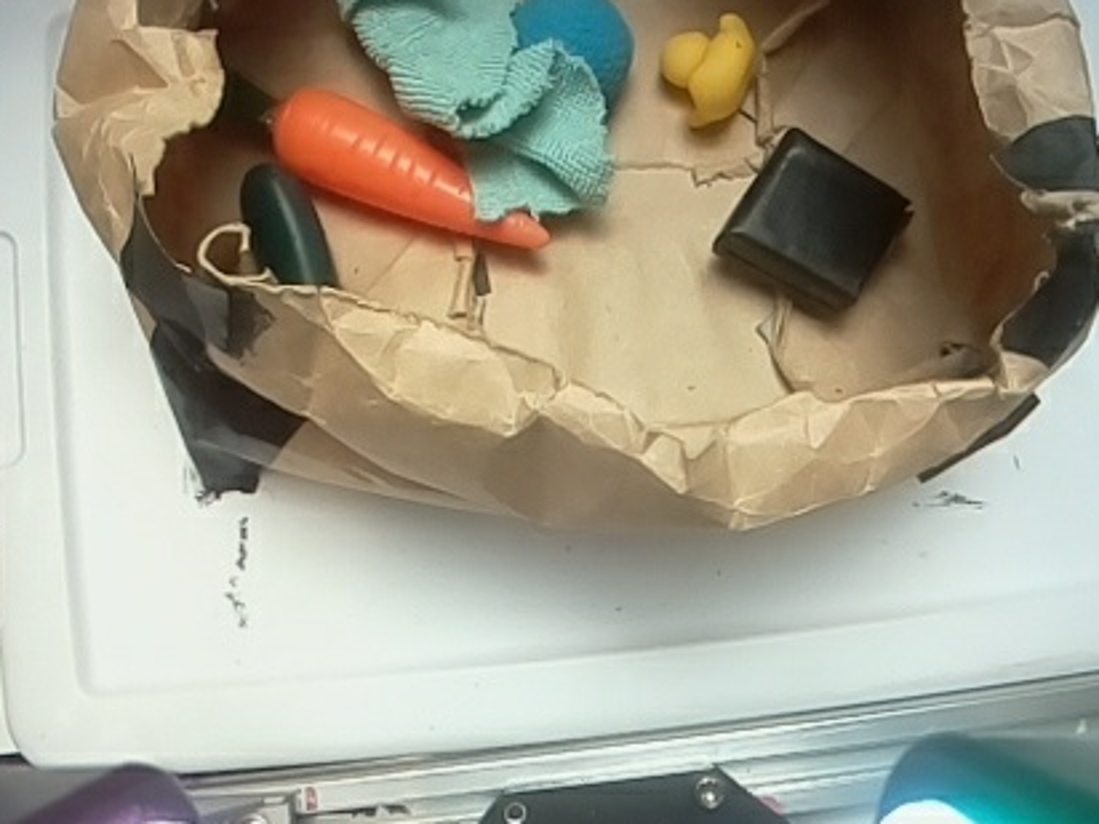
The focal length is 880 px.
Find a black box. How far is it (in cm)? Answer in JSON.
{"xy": [814, 222], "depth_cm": 27.7}
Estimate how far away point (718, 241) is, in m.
0.29
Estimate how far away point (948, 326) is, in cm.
29.3
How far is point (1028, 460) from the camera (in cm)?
29.4
